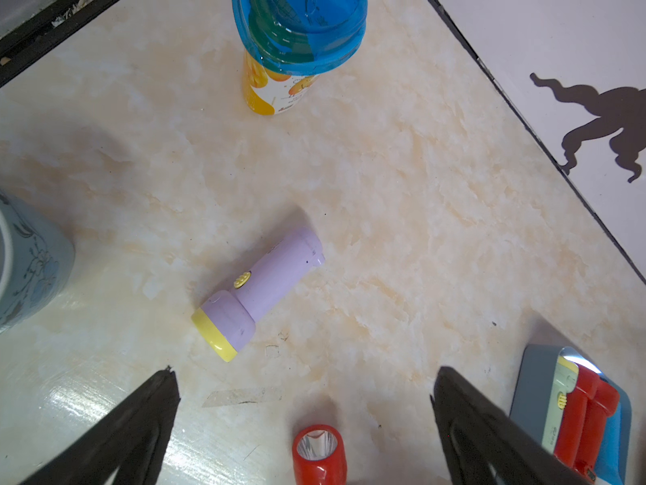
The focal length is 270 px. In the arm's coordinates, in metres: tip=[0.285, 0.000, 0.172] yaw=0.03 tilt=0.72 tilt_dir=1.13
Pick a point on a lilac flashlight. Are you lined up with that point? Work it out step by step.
Lilac flashlight: at (227, 317)
Spot straight below the gripper: (243, 330)
Error right in the image: about -0.013 m
Error up in the image: about 0.009 m
Image right, in the arm's axes = (cos(yaw), sin(yaw)) = (cos(0.03), sin(0.03)) = (1.000, 0.030)
Image up, in the arm's axes = (-sin(yaw), cos(yaw)) = (-0.030, 1.000)
Move = error right * image right + error up * image up = -0.013 * (1.000, 0.030) + 0.009 * (-0.030, 1.000) = (-0.013, 0.009) m
Goal = tip + move = (0.285, 0.000) + (-0.013, 0.009) = (0.272, 0.009) m
Length of the move = sqrt((-0.013)^2 + 0.009^2) = 0.016 m
Lined up (within 0.02 m)? 0.016 < 0.02, so yes
